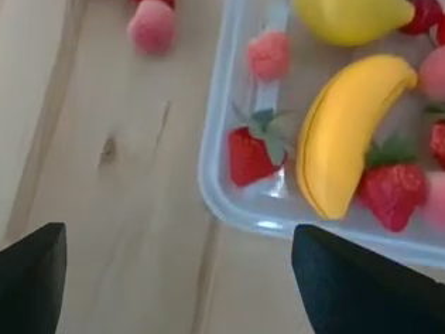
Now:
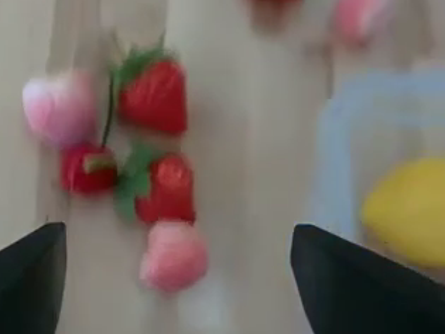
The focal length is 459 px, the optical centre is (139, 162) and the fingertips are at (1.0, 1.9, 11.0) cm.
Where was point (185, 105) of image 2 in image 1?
out of view
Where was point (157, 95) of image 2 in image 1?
out of view
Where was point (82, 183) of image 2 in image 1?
out of view
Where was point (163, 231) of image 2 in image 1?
[145, 5]
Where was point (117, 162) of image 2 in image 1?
out of view
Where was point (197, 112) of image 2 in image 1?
out of view
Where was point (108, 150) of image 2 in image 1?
out of view
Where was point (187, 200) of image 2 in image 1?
out of view
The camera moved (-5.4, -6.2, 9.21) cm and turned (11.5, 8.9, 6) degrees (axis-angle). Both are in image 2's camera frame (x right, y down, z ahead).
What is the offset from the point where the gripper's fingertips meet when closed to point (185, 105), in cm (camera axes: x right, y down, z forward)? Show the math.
In image 1: out of view, so can't triangulate
Depth: about 20.5 cm
Right of the camera = (x - centre x) * depth / focal length = (185 - 139) * 20.5 / 459 = 2.1 cm
Down from the camera = (y - centre y) * depth / focal length = (105 - 162) * 20.5 / 459 = -2.5 cm
From the fingertips = (right, down, depth) - fingertips = (2.1, -2.5, 20.5) - (1.0, 1.9, 11.0) = (1.1, -4.4, 9.5) cm
Between the fingers? no
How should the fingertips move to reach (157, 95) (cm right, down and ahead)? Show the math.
In image 1: out of view, so can't triangulate
Depth: about 19.5 cm
Right of the camera = (x - centre x) * depth / focal length = (157 - 139) * 19.5 / 459 = 0.8 cm
Down from the camera = (y - centre y) * depth / focal length = (95 - 162) * 19.5 / 459 = -2.8 cm
From the fingertips = (right, down, depth) - fingertips = (0.8, -2.8, 19.5) - (1.0, 1.9, 11.0) = (-0.2, -4.7, 8.5) cm
Between the fingers? no
